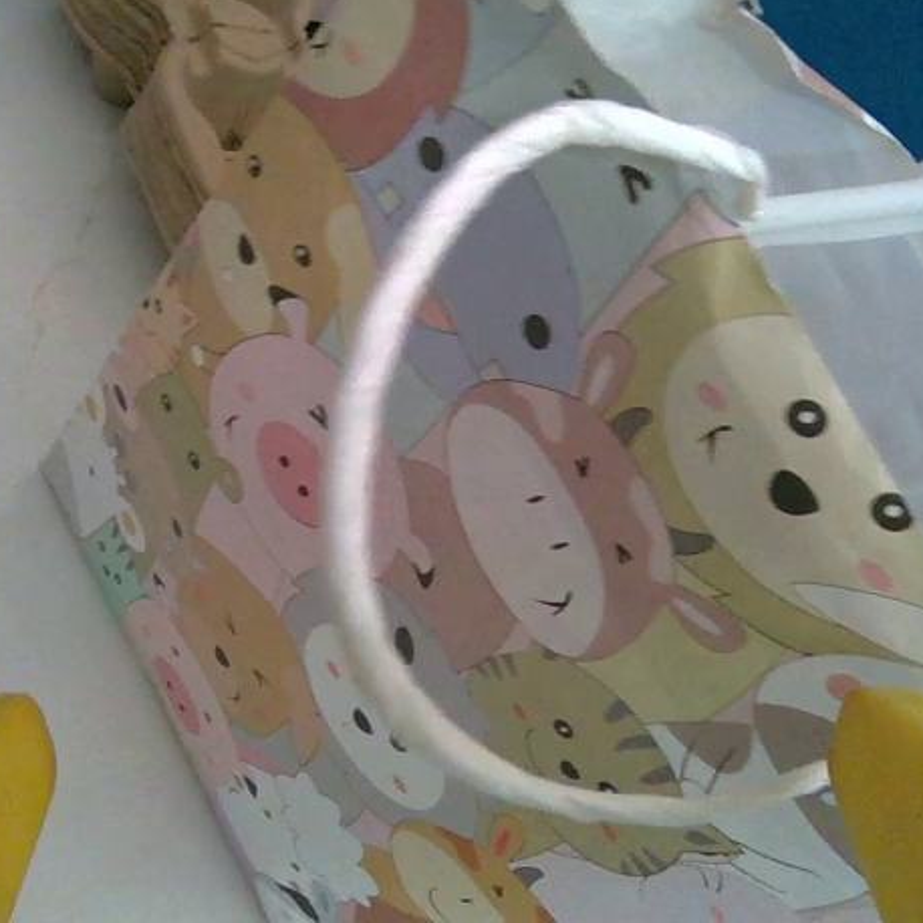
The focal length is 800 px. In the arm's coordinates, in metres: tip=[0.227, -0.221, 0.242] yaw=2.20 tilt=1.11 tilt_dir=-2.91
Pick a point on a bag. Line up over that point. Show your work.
Bag: at (647, 545)
Where the gripper would land: (3, 836)
Offset right in the picture ≈ 0.043 m
Offset up in the picture ≈ 0.035 m
Picture right, in the arm's axes = (cos(yaw), sin(yaw)) = (cos(2.20), sin(2.20)) = (-0.589, 0.808)
Picture up, in the arm's axes = (-sin(yaw), cos(yaw)) = (-0.808, -0.589)
Move = offset right × picture right + offset up × picture up = 0.043 × (-0.589, 0.808) + 0.035 × (-0.808, -0.589) = (-0.054, 0.014) m
Target = tip + move = (0.227, -0.221) + (-0.054, 0.014) = (0.173, -0.207) m
Length of the move = √((-0.054)² + 0.014²) = 0.056 m
Lined up to begin with (within 0.02 m)? 0.056 ≥ 0.02, so no
